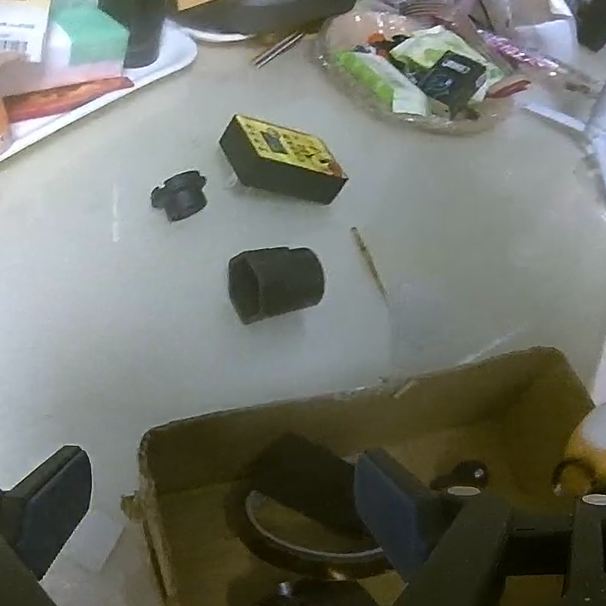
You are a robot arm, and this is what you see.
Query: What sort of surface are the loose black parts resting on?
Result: A pale, smooth tabletop
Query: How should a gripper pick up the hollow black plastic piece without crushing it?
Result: Grip its outer sides gently
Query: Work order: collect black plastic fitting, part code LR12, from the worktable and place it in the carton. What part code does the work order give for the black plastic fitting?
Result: LR12
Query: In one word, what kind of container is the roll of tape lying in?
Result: Box
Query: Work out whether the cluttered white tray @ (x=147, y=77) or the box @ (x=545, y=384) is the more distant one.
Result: The cluttered white tray
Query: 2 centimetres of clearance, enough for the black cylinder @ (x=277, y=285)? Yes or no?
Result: No
